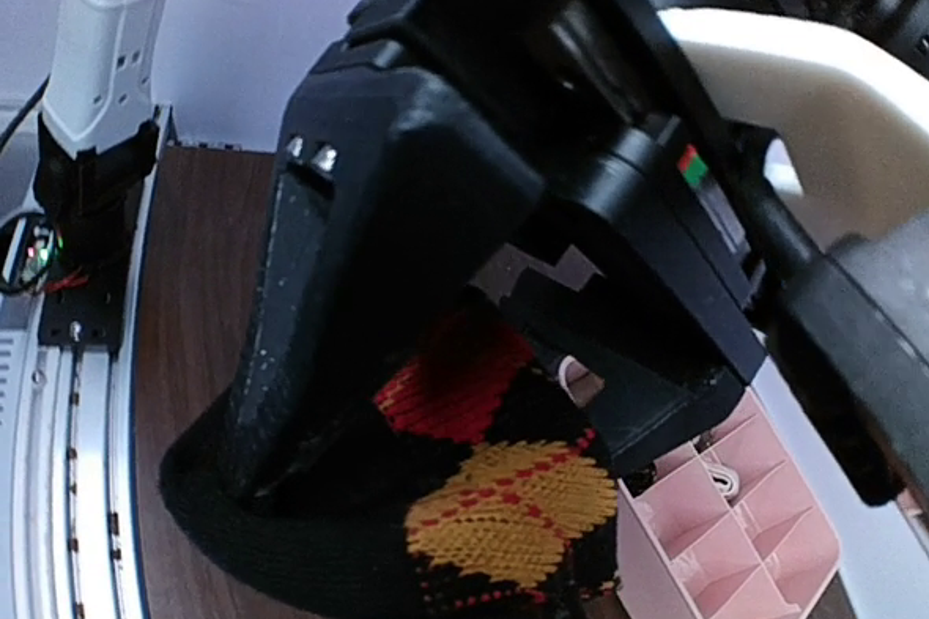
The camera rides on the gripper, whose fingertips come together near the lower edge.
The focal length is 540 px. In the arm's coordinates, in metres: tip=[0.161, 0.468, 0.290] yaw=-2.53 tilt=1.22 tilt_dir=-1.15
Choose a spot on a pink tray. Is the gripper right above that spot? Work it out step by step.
Pink tray: pixel (721, 578)
Going straight down, the gripper lands at: (520, 594)
Error right in the image ≈ 0.341 m
Error up in the image ≈ 0.087 m
Image right, in the arm's axes = (cos(yaw), sin(yaw)) = (cos(-2.53), sin(-2.53)) = (-0.819, -0.574)
Image up, in the arm's axes = (-sin(yaw), cos(yaw)) = (0.574, -0.819)
Move = error right × image right + error up × image up = 0.341 × (-0.819, -0.574) + 0.087 × (0.574, -0.819) = (-0.229, -0.267) m
Target = tip + move = (0.161, 0.468) + (-0.229, -0.267) = (-0.068, 0.201) m
Length of the move = √((-0.229)² + (-0.267)²) = 0.352 m
Lined up (within 0.02 m)? 0.352 ≥ 0.02, so no
